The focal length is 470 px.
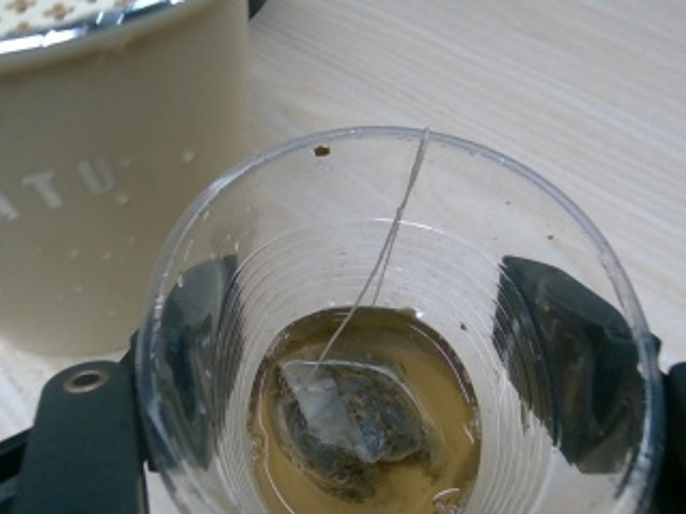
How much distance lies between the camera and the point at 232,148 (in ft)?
0.44

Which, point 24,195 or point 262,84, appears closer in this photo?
point 24,195

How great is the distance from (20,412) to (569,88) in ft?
1.09

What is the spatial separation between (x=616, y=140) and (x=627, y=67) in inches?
3.08

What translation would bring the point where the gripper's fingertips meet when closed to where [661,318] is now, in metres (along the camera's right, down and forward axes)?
(0.137, 0.021, 0.099)

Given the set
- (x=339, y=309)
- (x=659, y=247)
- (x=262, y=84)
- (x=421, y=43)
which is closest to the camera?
(x=339, y=309)

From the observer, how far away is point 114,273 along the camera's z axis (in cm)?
14.0

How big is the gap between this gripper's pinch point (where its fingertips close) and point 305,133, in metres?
0.16

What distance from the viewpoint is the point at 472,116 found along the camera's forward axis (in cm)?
27.3

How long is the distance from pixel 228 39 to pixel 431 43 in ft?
0.77

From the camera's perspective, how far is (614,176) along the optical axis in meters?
0.26

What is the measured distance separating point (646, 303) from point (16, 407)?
265 mm

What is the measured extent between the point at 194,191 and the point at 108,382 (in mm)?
71

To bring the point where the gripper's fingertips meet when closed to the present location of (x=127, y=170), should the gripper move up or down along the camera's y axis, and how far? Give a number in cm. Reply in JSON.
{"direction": "up", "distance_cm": 2.7}

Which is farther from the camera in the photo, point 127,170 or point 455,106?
point 455,106

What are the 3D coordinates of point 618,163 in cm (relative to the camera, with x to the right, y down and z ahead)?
(15.3, -5.2, 26.3)

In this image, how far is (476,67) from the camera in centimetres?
30.0

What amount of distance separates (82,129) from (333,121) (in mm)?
181

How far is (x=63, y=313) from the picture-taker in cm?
14.7

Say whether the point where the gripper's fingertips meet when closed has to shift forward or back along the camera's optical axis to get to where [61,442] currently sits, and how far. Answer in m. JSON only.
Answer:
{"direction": "back", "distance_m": 0.056}

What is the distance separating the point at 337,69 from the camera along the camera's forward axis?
0.942 ft

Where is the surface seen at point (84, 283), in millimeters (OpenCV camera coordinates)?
(-78, 8, 137)

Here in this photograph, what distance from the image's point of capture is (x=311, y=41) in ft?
0.99

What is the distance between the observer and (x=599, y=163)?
0.858 feet

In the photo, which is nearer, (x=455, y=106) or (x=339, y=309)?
(x=339, y=309)

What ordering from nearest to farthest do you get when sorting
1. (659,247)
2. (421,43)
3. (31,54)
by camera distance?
(31,54) → (659,247) → (421,43)

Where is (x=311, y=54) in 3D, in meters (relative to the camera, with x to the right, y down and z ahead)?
(-0.020, -0.128, 0.294)
